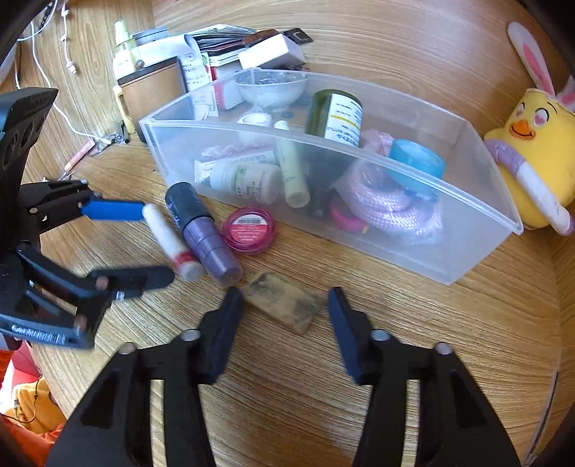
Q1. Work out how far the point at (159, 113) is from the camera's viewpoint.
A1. 0.136 m

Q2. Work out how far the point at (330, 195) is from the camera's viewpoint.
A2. 0.119 m

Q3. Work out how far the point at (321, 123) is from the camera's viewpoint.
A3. 0.134 m

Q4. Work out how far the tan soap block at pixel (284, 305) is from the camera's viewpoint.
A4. 0.117 m

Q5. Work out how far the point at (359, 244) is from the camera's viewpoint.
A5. 0.139 m

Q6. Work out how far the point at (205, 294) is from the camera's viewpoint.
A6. 0.131 m

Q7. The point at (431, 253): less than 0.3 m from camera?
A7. yes

